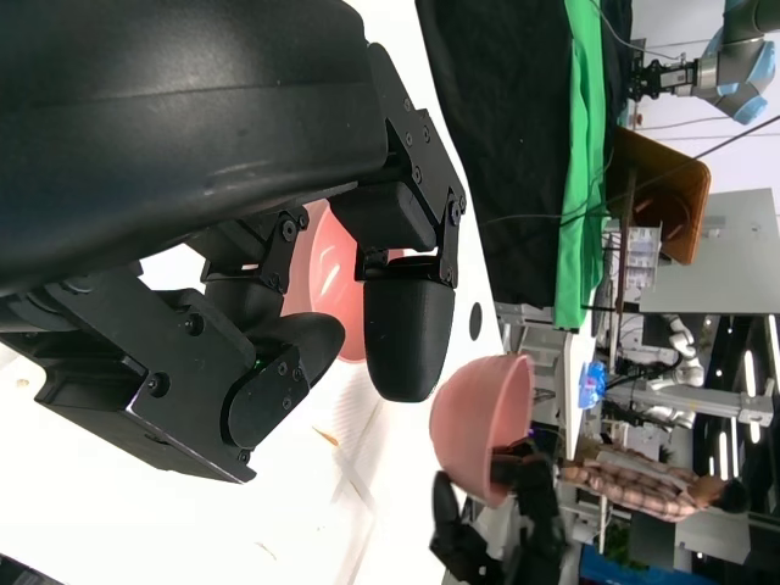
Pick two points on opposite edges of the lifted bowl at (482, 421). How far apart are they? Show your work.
Actual size ≈ 9.9 cm
Edge pixels: (468, 492), (490, 356)
Size in the image = √((490 − 468)² + (492 − 356)²) = 138 px
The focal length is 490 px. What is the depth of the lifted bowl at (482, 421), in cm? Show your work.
Distance from the camera = focal length × actual size ÷ size in the image = 490 × 9.9 ÷ 138 = 35.2 cm
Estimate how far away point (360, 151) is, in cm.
8.8
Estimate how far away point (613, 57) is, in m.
1.039
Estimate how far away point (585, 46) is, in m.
0.776
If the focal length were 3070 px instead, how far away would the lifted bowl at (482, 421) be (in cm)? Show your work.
Distance from the camera = focal length × actual size ÷ size in the image = 3070 × 9.9 ÷ 138 = 220.2 cm
